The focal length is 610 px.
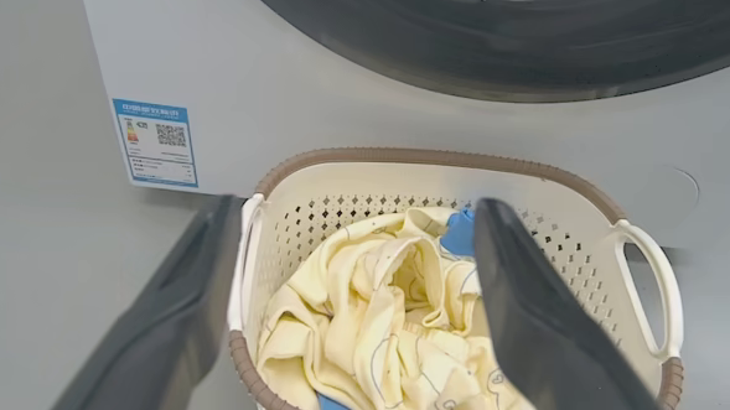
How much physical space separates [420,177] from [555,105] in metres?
0.12

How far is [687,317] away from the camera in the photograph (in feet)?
1.91

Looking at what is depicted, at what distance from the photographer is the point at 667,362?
1.270ft

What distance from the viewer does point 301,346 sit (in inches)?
17.28

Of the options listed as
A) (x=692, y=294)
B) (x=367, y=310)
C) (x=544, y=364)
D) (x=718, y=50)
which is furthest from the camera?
(x=692, y=294)

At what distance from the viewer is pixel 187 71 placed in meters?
0.46

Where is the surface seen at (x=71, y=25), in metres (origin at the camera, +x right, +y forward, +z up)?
(-0.385, 0.766, 0.234)

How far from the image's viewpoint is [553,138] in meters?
0.49

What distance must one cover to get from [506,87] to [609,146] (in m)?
0.14

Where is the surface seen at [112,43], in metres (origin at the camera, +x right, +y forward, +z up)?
(-0.192, 0.447, 0.121)

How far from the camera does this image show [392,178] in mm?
498

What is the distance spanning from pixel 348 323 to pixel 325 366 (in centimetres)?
3.5

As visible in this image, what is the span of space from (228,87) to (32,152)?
0.29 meters

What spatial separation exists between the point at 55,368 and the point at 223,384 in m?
0.13

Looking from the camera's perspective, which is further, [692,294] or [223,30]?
[692,294]

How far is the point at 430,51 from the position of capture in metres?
0.39

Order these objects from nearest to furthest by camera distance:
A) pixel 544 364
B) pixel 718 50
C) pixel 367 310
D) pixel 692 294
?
pixel 544 364 < pixel 718 50 < pixel 367 310 < pixel 692 294

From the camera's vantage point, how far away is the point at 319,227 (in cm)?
51.7

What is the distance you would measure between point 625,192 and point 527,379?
0.50 meters

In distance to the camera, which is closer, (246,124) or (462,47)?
(462,47)

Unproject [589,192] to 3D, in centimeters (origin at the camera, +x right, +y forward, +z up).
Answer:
(17.2, 47.5, 1.0)

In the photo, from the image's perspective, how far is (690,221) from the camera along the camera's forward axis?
0.57 m

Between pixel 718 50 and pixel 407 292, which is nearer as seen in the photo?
pixel 718 50
